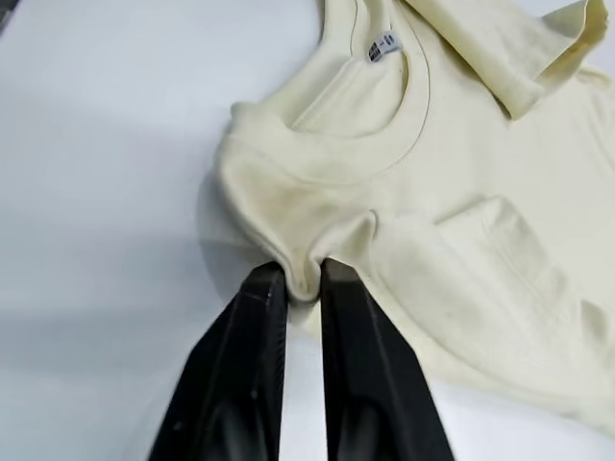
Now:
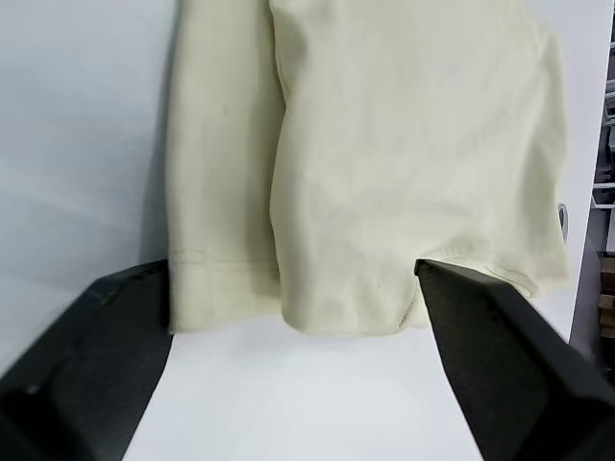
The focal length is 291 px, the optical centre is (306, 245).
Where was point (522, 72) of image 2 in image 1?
out of view
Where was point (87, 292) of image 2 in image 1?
on the gripper
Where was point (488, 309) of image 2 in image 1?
on the gripper
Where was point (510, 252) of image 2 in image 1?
out of view
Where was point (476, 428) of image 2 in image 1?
on the gripper
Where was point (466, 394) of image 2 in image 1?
on the gripper
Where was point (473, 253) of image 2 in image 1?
out of view
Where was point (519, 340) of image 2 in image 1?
on the gripper
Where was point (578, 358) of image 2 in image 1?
on the gripper
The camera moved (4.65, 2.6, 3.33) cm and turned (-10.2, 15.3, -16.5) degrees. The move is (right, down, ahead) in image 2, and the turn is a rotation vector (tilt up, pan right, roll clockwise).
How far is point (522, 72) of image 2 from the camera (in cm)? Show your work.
Match in image 1: out of view, so can't triangulate
Depth ≈ 21.1 cm
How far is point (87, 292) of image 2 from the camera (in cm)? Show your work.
Match in image 1: it moves with the camera, so can't triangulate
Depth ≈ 6.3 cm
